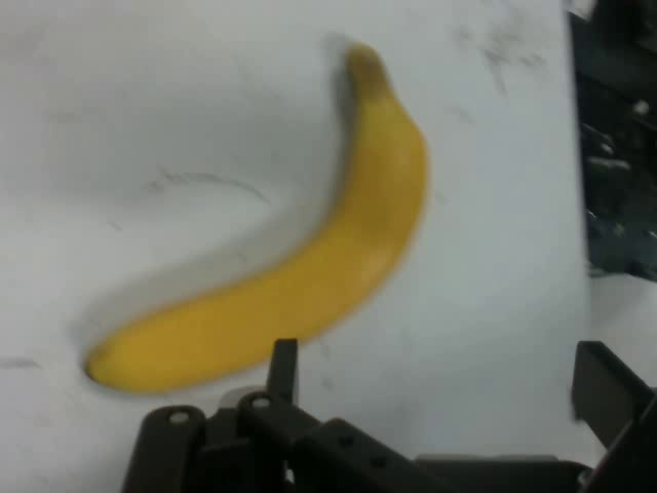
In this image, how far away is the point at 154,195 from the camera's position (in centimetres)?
28.7

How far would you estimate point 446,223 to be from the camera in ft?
1.04

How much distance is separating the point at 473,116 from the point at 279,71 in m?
0.10

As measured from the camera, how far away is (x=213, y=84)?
11.21 inches

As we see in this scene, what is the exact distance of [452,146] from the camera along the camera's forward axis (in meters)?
0.31

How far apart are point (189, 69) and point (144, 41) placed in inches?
0.87

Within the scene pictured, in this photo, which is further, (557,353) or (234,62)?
(557,353)

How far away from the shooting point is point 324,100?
295 millimetres

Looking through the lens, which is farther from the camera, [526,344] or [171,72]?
[526,344]

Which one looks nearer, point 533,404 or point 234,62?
point 234,62

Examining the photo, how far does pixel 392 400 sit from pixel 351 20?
7.58 inches

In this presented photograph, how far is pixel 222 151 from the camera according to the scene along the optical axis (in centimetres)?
29.0

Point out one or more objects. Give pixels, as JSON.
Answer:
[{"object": "banana", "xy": [298, 277]}]

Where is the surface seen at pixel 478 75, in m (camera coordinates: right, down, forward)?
(0.073, -0.084, 0.306)

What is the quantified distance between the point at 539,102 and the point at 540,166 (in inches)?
1.27

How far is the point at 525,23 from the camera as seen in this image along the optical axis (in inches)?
12.02

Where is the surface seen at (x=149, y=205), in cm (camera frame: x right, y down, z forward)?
(-8.3, -1.8, 28.8)

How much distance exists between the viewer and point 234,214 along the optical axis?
0.970ft
